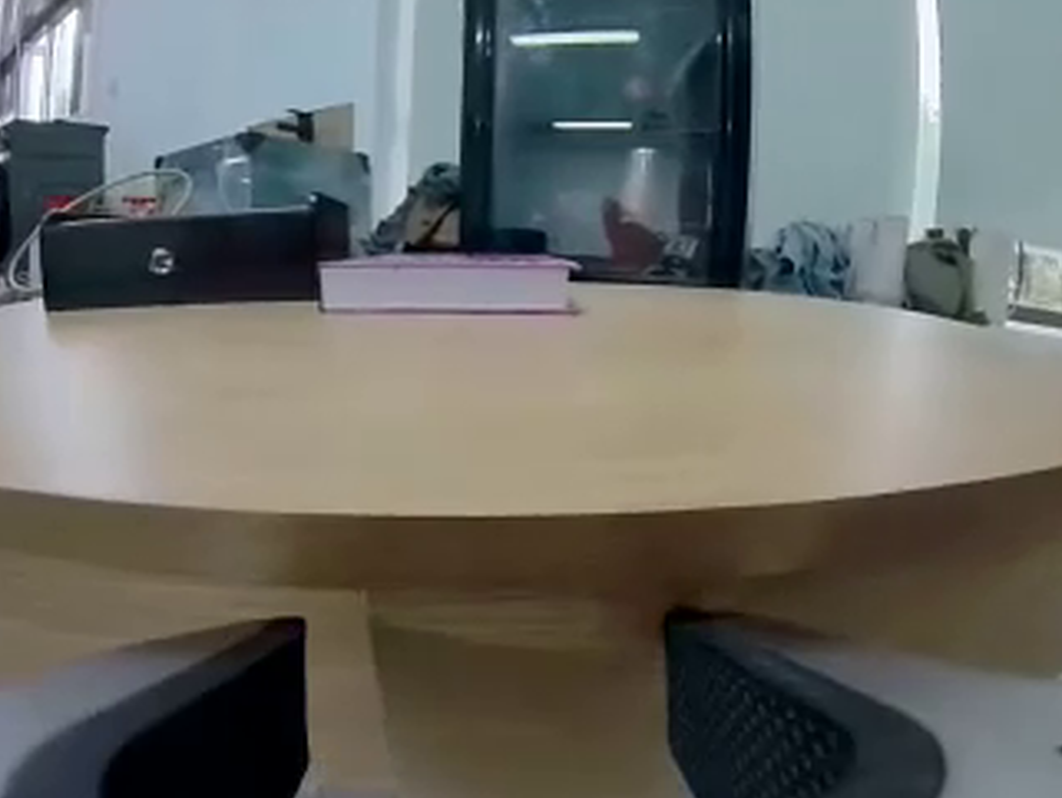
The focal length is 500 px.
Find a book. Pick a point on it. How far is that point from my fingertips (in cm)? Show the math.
Where the fingertips would meet: pixel (549, 605), depth ≈ 11.0 cm
Book: pixel (444, 286), depth ≈ 29.9 cm
Forward = object depth − fingertip depth = 29.9 − 11.0 = 18.9 cm
Right of the fingertips ≈ -5.1 cm
Down from the fingertips ≈ -10.7 cm
Total distance = √(forward² + right² + down²) = √(18.9² + (-5.1)² + (-10.7)²) = 22.3 cm
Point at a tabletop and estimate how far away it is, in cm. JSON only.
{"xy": [451, 418], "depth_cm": 12.1}
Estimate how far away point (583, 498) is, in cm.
8.3
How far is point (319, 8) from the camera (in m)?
1.592
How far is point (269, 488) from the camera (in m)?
0.082
